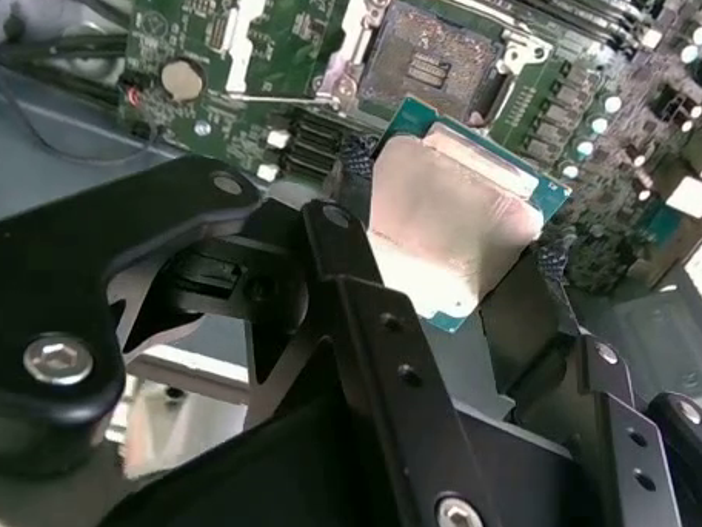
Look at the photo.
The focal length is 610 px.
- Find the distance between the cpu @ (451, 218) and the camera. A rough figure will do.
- 14 cm
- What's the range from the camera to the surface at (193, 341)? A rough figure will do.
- 23 cm
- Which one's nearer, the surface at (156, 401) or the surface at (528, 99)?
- the surface at (528, 99)
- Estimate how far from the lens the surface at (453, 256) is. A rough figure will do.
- 15 cm
